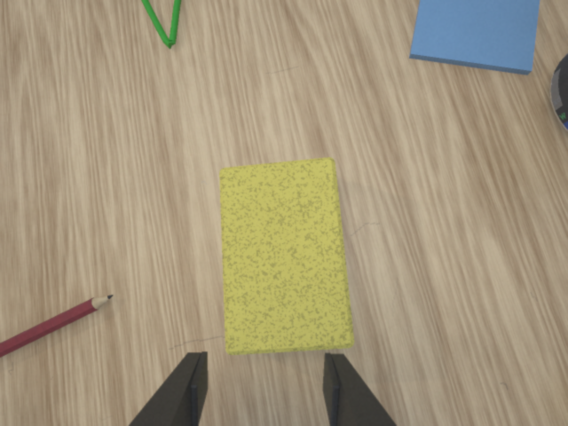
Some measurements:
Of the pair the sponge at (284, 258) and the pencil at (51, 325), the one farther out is the pencil.
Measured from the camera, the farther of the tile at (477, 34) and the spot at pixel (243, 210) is the tile at (477, 34).
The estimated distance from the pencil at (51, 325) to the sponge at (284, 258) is 14.0 centimeters.
